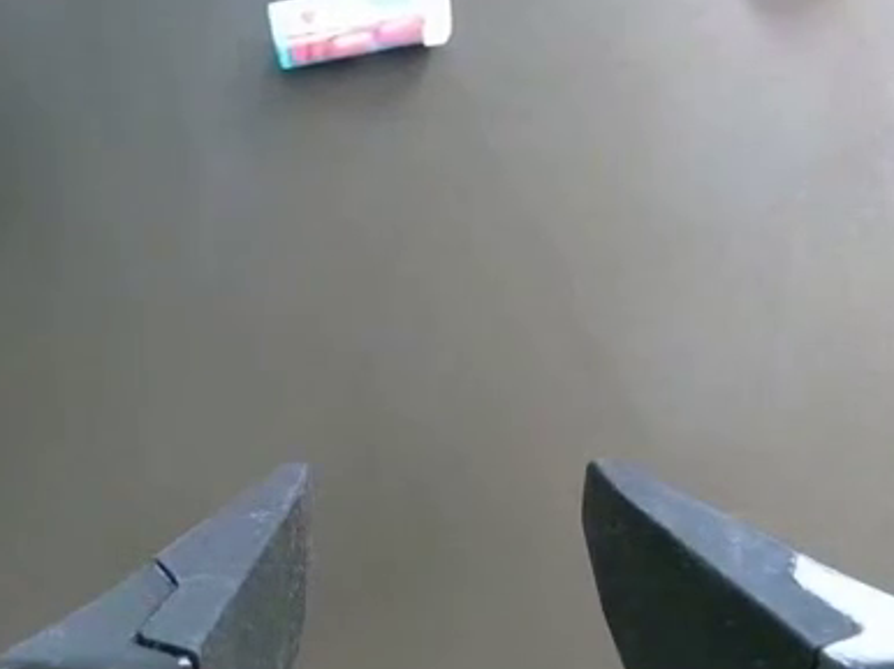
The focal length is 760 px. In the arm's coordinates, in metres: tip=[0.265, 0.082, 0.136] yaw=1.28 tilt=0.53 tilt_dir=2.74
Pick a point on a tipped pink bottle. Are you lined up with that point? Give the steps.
Tipped pink bottle: pixel (360, 19)
Where the gripper would land: (397, 504)
Gap right in the image: about -0.015 m
Gap up in the image: about 0.169 m
Image right, in the arm's axes = (cos(yaw), sin(yaw)) = (cos(1.28), sin(1.28)) = (0.287, 0.958)
Image up, in the arm's axes = (-sin(yaw), cos(yaw)) = (-0.958, 0.287)
Move = gap right * image right + gap up * image up = -0.015 * (0.287, 0.958) + 0.169 * (-0.958, 0.287) = (-0.166, 0.034) m
Target = tip + move = (0.265, 0.082) + (-0.166, 0.034) = (0.099, 0.116) m
Distance to move = sqrt((-0.166)^2 + 0.034^2) = 0.169 m
Lined up (within 0.02 m)? 0.169 >= 0.02, so no
